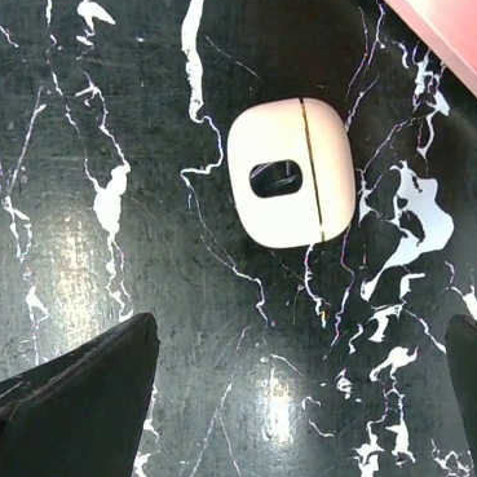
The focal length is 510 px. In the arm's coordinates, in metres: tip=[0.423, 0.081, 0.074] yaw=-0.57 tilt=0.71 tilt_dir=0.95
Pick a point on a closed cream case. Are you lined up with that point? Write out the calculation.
Closed cream case: at (290, 175)
Going straight down, the gripper lands at: (293, 279)
Error right in the image ≈ -0.001 m
Error up in the image ≈ 0.043 m
Image right, in the arm's axes = (cos(yaw), sin(yaw)) = (cos(-0.57), sin(-0.57)) = (0.842, -0.540)
Image up, in the arm's axes = (-sin(yaw), cos(yaw)) = (0.540, 0.842)
Move = error right × image right + error up × image up = -0.001 × (0.842, -0.540) + 0.043 × (0.540, 0.842) = (0.022, 0.037) m
New position = tip + move = (0.423, 0.081) + (0.022, 0.037) = (0.445, 0.118) m
Distance to move = √(0.022² + 0.037²) = 0.043 m
Lined up (within 0.02 m)? 0.043 ≥ 0.02, so no
